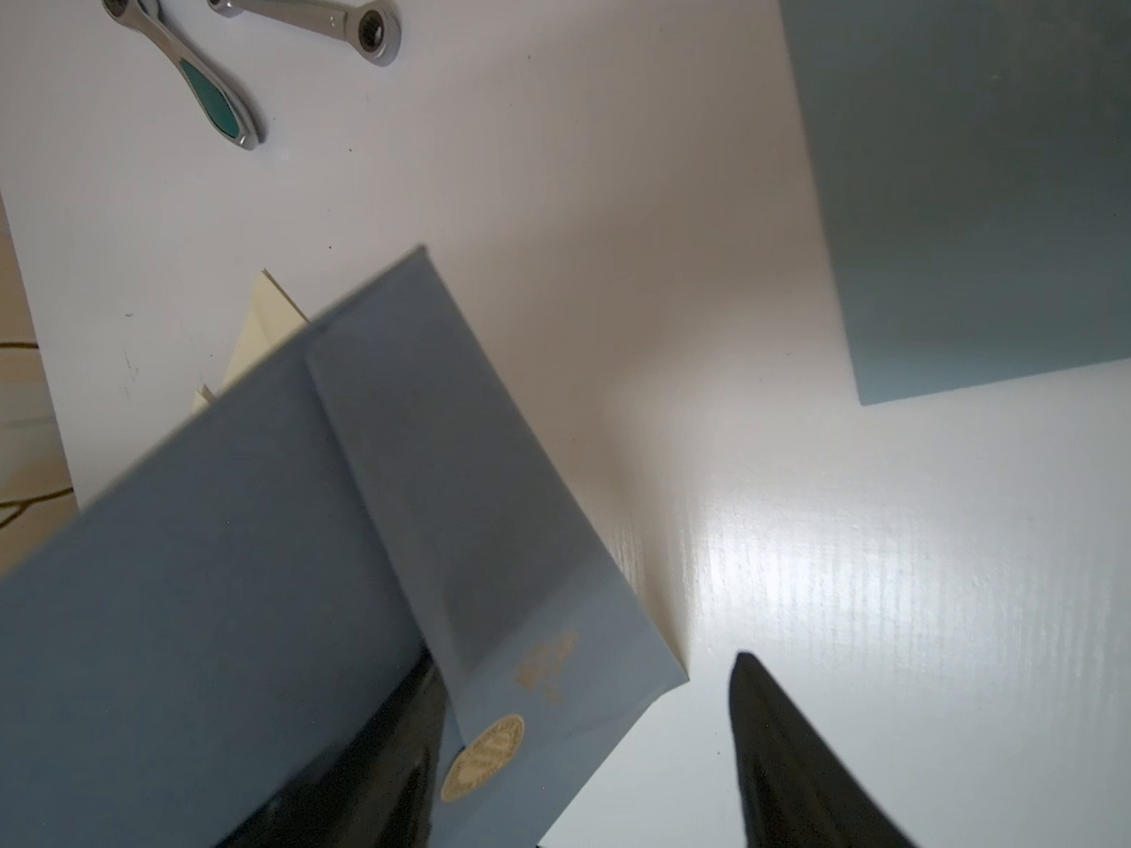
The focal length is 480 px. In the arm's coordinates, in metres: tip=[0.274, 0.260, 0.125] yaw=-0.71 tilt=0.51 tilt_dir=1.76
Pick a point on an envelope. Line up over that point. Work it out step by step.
Envelope: pixel (71, 714)
Where the gripper would land: (695, 503)
Error right in the picture ≈ -0.045 m
Error up in the picture ≈ 0.020 m, ignoring height (the point only appears below the landing spot because of the viewpoint)
Picture right, in the arm's axes = (cos(yaw), sin(yaw)) = (cos(-0.71), sin(-0.71)) = (0.758, -0.652)
Picture up, in the arm's axes = (-sin(yaw), cos(yaw)) = (0.652, 0.758)
Move = error right * picture right + error up * picture up = -0.045 * (0.758, -0.652) + 0.020 * (0.652, 0.758) = (-0.021, 0.044) m
New position = tip + move = (0.274, 0.260) + (-0.021, 0.044) = (0.253, 0.304) m
Length of the move = sqrt((-0.021)^2 + 0.044^2) = 0.049 m
Lined up to begin with (within 0.02 m)? 0.049 >= 0.02, so no
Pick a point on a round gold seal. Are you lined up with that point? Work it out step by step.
Round gold seal: pixel (491, 752)
Where the gripper would land: (695, 503)
Error right in the picture ≈ -0.026 m
Error up in the picture ≈ -0.028 m
Picture right, in the arm's axes = (cos(yaw), sin(yaw)) = (cos(-0.71), sin(-0.71)) = (0.758, -0.652)
Picture up, in the arm's axes = (-sin(yaw), cos(yaw)) = (0.652, 0.758)
Move = error right * picture right + error up * picture up = -0.026 * (0.758, -0.652) + (-0.028) * (0.652, 0.758) = (-0.038, -0.004) m
New position = tip + move = (0.274, 0.260) + (-0.038, -0.004) = (0.236, 0.256) m
Length of the move = sqrt((-0.038)^2 + (-0.004)^2) = 0.038 m
Lined up (within 0.02 m)? 0.038 >= 0.02, so no
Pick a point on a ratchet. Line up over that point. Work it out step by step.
Ratchet: pixel (227, 104)
Where the gripper would land: (695, 503)
Error right in the picture ≈ -0.274 m
Error up in the picture ≈ 0.187 m
Picture right, in the arm's axes = (cos(yaw), sin(yaw)) = (cos(-0.71), sin(-0.71)) = (0.758, -0.652)
Picture up, in the arm's axes = (-sin(yaw), cos(yaw)) = (0.652, 0.758)
Move = error right * picture right + error up * picture up = -0.274 * (0.758, -0.652) + 0.187 * (0.652, 0.758) = (-0.086, 0.320) m
New position = tip + move = (0.274, 0.260) + (-0.086, 0.320) = (0.188, 0.580) m
Length of the move = sqrt((-0.086)^2 + 0.320^2) = 0.331 m
Lined up to begin with (within 0.02 m)? 0.331 >= 0.02, so no
